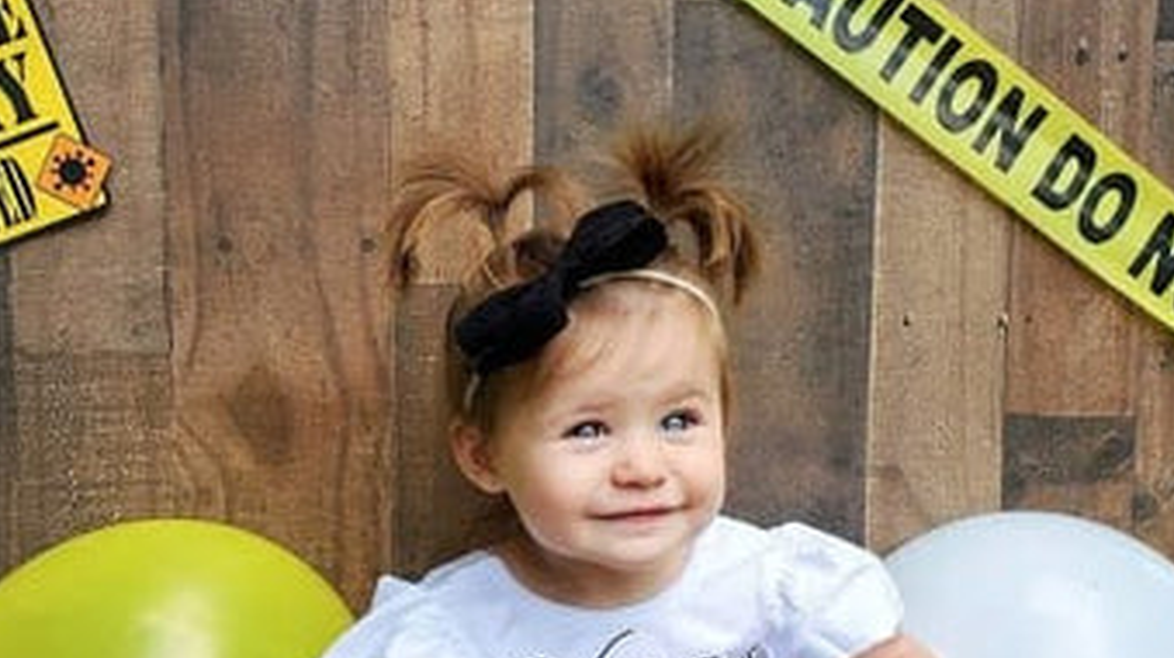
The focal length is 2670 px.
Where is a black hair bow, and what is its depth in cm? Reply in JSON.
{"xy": [559, 285], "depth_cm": 132.9}
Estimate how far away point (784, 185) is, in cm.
159.2
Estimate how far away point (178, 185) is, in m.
1.564
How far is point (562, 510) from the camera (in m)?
1.359
